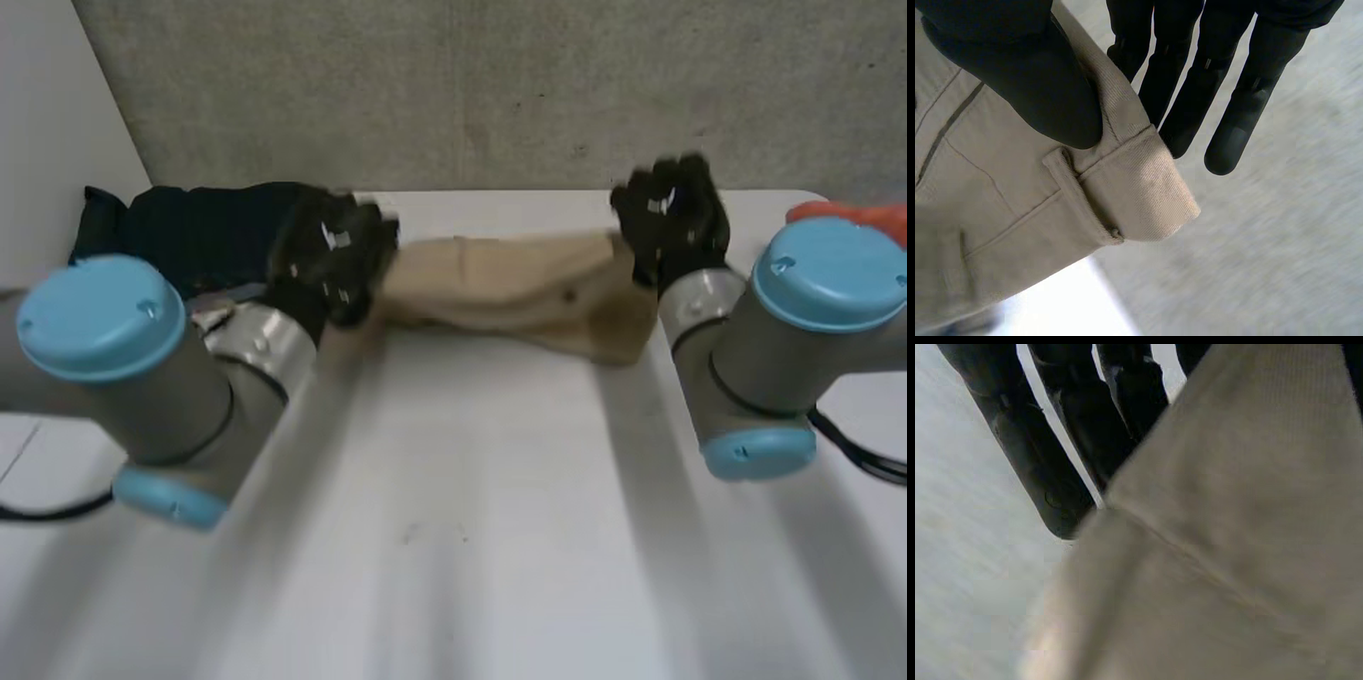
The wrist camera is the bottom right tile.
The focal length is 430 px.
[INFO] the spot at pixel [1014, 481] distance to camera: 0.606 m
[INFO] the spot at pixel [997, 560] z-depth: 0.575 m
[INFO] distance camera to the spot at pixel [944, 551]: 0.564 m
[INFO] the spot at pixel [981, 603] ↔ the spot at pixel [1014, 481] distance: 0.166 m
[INFO] camera depth of the spot at pixel [963, 510]: 0.581 m
[INFO] the spot at pixel [937, 457] depth (from camera): 0.591 m
